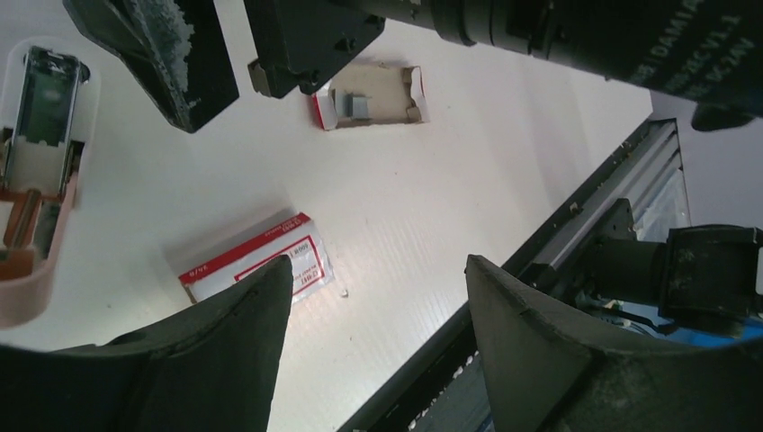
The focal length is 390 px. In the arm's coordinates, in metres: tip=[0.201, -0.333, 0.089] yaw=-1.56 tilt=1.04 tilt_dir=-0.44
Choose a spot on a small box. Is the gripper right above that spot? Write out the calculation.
Small box: at (290, 238)
Where the gripper would land: (306, 253)
Offset right in the picture ≈ -0.009 m
Offset up in the picture ≈ 0.007 m
Picture right, in the arm's axes = (cos(yaw), sin(yaw)) = (cos(-1.56), sin(-1.56)) = (0.011, -1.000)
Picture up, in the arm's axes = (-sin(yaw), cos(yaw)) = (1.000, 0.011)
Move = offset right × picture right + offset up × picture up = -0.009 × (0.011, -1.000) + 0.007 × (1.000, 0.011) = (0.007, 0.009) m
Target = tip + move = (0.201, -0.333) + (0.007, 0.009) = (0.208, -0.324) m
Length of the move = √(0.007² + 0.009²) = 0.011 m
Lined up (within 0.02 m)? 0.011 < 0.02, so yes
